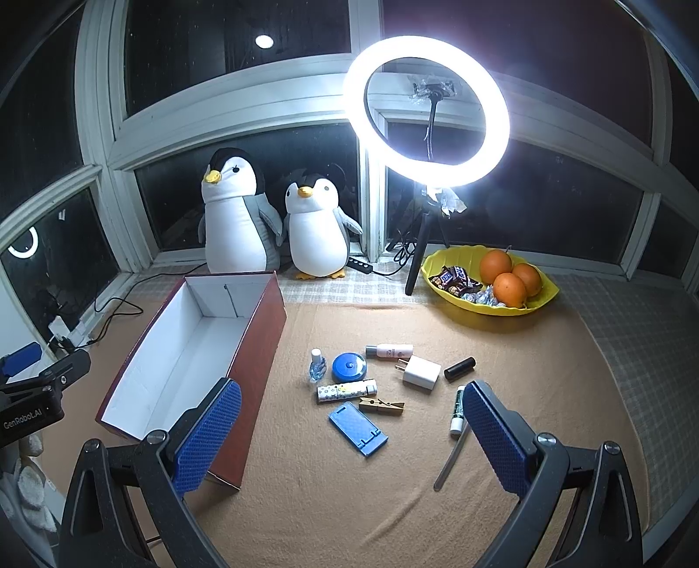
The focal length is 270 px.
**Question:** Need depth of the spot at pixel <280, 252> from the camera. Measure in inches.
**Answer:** 23.0

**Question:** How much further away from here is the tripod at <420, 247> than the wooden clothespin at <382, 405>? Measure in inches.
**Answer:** 6.2

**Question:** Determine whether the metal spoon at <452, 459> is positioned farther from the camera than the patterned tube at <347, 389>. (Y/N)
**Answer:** N.

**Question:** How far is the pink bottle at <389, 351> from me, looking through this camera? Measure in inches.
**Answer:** 15.5

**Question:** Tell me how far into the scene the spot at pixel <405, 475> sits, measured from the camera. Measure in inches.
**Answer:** 10.5

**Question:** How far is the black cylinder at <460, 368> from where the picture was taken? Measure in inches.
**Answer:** 14.3

